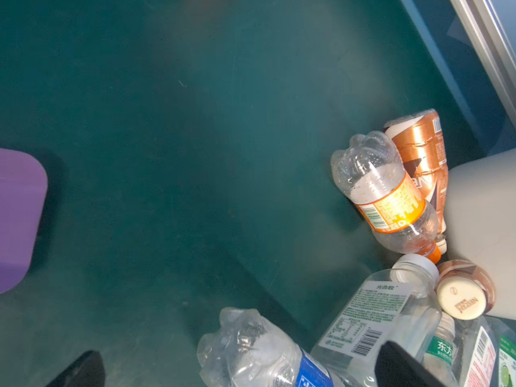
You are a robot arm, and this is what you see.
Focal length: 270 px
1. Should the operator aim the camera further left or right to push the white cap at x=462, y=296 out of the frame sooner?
left
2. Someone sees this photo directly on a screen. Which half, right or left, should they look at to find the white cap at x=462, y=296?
right
